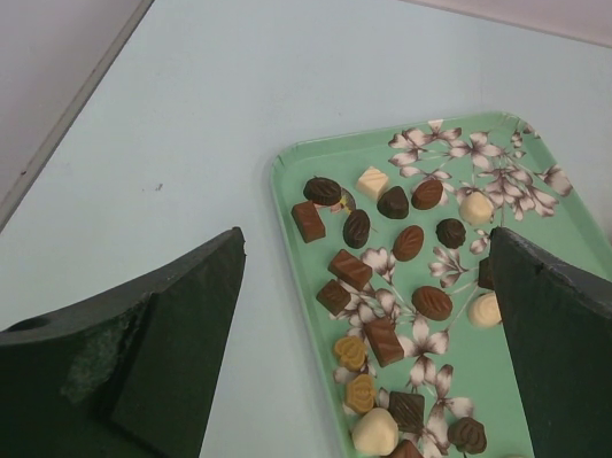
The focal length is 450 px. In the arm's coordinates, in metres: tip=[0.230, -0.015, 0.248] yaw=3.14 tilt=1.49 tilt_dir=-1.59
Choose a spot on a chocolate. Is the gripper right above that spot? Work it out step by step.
Chocolate: pixel (346, 265)
Spot straight below the gripper: (321, 382)
Gap right in the picture ≈ 0.016 m
Gap up in the picture ≈ 0.094 m
Picture right, in the arm's axes = (cos(yaw), sin(yaw)) = (cos(3.14), sin(3.14)) = (-1.000, 0.002)
Picture up, in the arm's axes = (-sin(yaw), cos(yaw)) = (-0.002, -1.000)
Move = gap right * picture right + gap up * picture up = 0.016 * (-1.000, 0.002) + 0.094 * (-0.002, -1.000) = (-0.016, -0.094) m
New position = tip + move = (0.230, -0.015) + (-0.016, -0.094) = (0.214, -0.109) m
Length of the move = sqrt((-0.016)^2 + (-0.094)^2) = 0.095 m
Lined up (within 0.02 m)? 0.095 >= 0.02, so no
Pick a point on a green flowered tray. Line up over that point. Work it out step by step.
Green flowered tray: pixel (490, 153)
Spot straight below the gripper: (321, 382)
Gap right in the picture ≈ 0.176 m
Gap up in the picture ≈ 0.247 m
Picture right, in the arm's axes = (cos(yaw), sin(yaw)) = (cos(3.14), sin(3.14)) = (-1.000, 0.002)
Picture up, in the arm's axes = (-sin(yaw), cos(yaw)) = (-0.002, -1.000)
Move = gap right * picture right + gap up * picture up = 0.176 * (-1.000, 0.002) + 0.247 * (-0.002, -1.000) = (-0.176, -0.247) m
New position = tip + move = (0.230, -0.015) + (-0.176, -0.247) = (0.054, -0.262) m
Length of the move = sqrt((-0.176)^2 + (-0.247)^2) = 0.303 m
Already lined up (within 0.02 m)? 0.303 >= 0.02, so no
